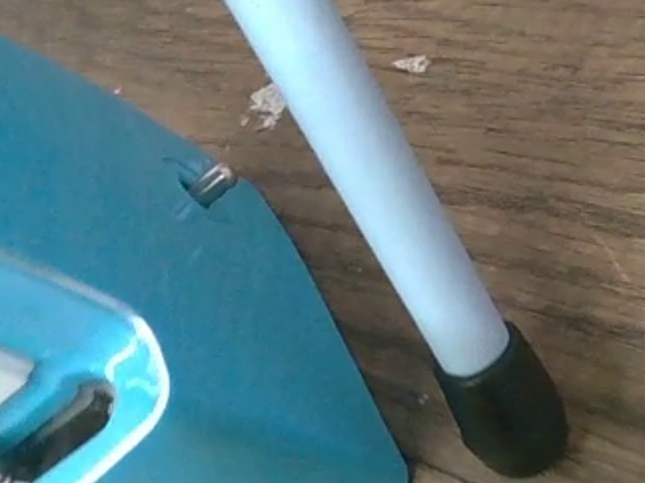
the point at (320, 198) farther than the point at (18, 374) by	84 millimetres
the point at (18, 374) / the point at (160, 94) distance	151 millimetres
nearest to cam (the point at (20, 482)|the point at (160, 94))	The point at (20, 482)
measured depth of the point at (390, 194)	117 millimetres
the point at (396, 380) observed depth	168 millimetres
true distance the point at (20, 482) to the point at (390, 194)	72 millimetres
